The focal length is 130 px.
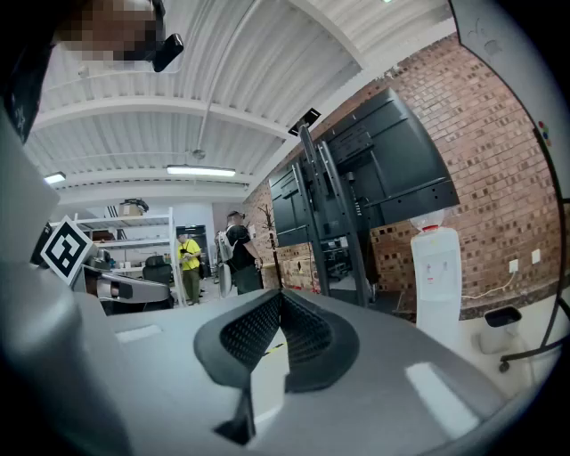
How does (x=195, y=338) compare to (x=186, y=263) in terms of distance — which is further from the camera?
(x=186, y=263)

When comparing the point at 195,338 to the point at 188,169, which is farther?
the point at 188,169

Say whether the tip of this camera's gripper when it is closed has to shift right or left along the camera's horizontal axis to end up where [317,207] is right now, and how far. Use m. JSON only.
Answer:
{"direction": "right", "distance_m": 0.206}

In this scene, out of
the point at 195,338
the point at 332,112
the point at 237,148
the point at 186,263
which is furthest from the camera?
the point at 186,263

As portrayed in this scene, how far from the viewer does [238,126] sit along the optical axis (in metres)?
1.696

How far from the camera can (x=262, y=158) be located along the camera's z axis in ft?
8.428

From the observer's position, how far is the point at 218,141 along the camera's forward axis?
1.847 meters

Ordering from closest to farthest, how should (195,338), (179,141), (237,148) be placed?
(195,338)
(179,141)
(237,148)

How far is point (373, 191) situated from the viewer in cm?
53.4

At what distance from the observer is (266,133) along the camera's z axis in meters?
1.940

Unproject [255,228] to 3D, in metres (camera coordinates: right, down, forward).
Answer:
(-0.618, 0.081, 2.985)

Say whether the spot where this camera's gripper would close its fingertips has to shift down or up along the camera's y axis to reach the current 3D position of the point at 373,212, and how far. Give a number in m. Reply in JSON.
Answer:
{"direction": "up", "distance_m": 0.108}

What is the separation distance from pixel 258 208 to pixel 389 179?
8.290ft

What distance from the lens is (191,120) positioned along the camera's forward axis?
52.21 inches

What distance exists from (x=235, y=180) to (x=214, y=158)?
29.74 inches

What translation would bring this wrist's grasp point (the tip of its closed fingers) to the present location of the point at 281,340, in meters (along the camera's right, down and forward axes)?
(0.000, 1.116, 1.003)

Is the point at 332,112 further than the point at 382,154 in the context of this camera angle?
Yes

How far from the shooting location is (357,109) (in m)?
0.549

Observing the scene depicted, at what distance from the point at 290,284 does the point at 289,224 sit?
85.8cm

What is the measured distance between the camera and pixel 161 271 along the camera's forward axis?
4.864ft

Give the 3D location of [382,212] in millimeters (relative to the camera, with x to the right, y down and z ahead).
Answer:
(425, -53, 494)

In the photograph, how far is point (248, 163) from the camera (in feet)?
8.553

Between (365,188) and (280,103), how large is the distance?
1.759 meters

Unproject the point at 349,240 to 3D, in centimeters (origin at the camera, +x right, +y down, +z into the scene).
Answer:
(27.9, 6.3, 52.4)

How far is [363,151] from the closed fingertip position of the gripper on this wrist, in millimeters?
646

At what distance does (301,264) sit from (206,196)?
8.542 ft

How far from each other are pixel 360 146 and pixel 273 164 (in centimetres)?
201.0
